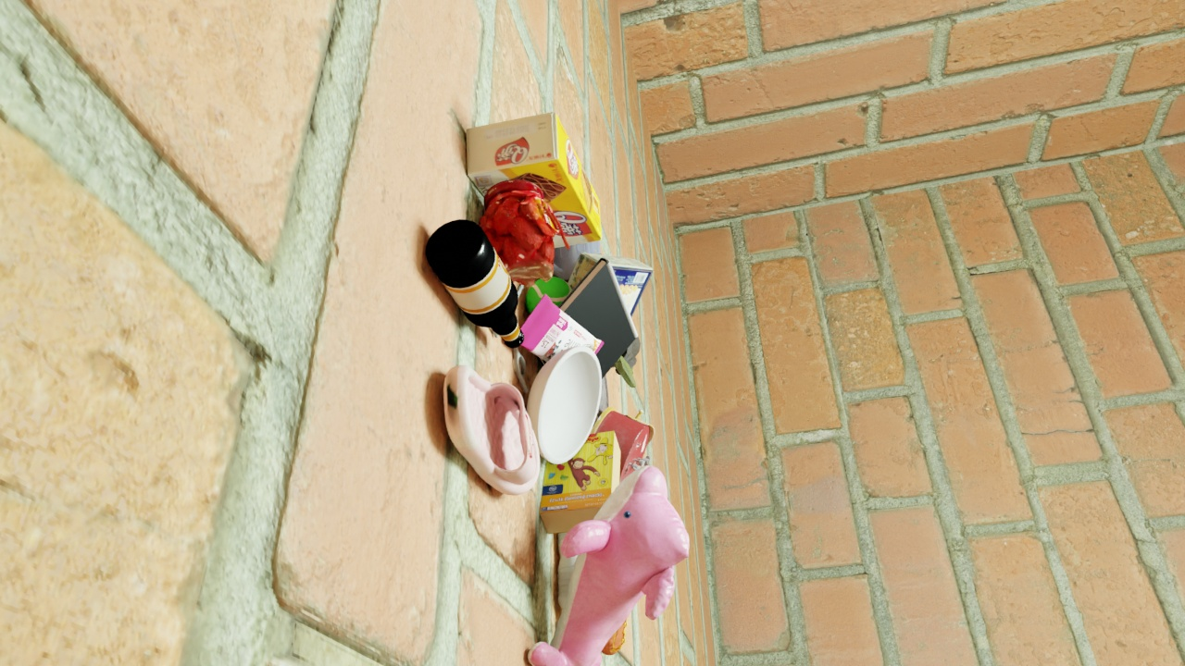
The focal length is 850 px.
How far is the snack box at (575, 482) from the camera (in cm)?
107.8
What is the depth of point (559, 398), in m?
1.04
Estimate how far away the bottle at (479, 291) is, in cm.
85.3
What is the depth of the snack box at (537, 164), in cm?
104.8
